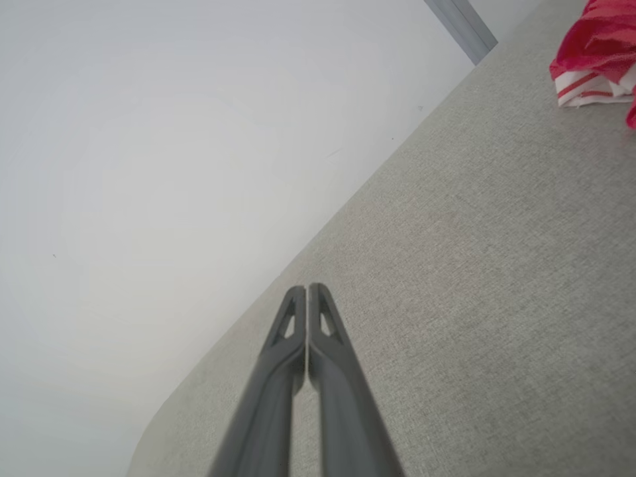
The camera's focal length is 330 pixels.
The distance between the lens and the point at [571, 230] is 181 millimeters.
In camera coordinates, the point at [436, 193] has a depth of 284 millimeters.
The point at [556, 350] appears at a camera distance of 157 millimeters.
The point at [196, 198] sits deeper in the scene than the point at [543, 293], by 335 millimeters.
